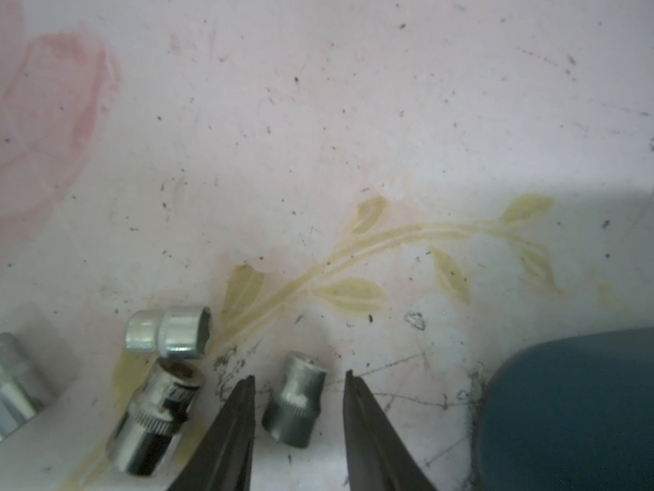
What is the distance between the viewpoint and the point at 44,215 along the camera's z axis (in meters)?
0.084

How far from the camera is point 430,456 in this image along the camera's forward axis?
118mm

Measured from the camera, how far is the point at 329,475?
10.8 cm

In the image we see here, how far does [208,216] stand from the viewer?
0.098 meters

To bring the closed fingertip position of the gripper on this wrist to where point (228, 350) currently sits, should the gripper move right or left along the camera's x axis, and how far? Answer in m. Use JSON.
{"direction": "left", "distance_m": 0.027}

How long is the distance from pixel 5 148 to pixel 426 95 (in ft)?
0.519

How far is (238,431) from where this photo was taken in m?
0.073

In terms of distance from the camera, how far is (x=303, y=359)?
0.098 meters

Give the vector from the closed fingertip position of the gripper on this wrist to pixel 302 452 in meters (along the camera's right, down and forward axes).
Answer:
(0.000, 0.025, 0.009)

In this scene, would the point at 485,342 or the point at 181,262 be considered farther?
the point at 485,342

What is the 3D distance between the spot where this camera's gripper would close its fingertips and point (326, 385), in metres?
0.015

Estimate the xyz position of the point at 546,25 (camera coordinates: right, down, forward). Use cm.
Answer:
(10.2, -9.7, 13.8)

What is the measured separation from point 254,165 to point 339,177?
0.034 m

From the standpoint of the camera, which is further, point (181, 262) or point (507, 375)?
point (507, 375)

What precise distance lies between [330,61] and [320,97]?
1.5 centimetres

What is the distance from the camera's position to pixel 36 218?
8.4cm

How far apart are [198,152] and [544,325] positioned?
0.532 feet

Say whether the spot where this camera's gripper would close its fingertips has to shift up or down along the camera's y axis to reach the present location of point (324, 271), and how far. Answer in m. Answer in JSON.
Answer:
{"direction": "up", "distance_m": 0.039}

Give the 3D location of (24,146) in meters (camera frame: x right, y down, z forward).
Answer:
(-0.103, -0.032, 0.083)

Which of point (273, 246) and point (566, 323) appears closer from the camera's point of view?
point (273, 246)

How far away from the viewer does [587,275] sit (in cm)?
14.0

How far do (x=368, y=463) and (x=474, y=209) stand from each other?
100 millimetres

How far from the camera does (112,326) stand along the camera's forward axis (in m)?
0.089

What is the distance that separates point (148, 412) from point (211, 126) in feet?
0.299

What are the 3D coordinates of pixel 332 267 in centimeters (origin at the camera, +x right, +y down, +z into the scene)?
(0.2, 0.8, 11.0)
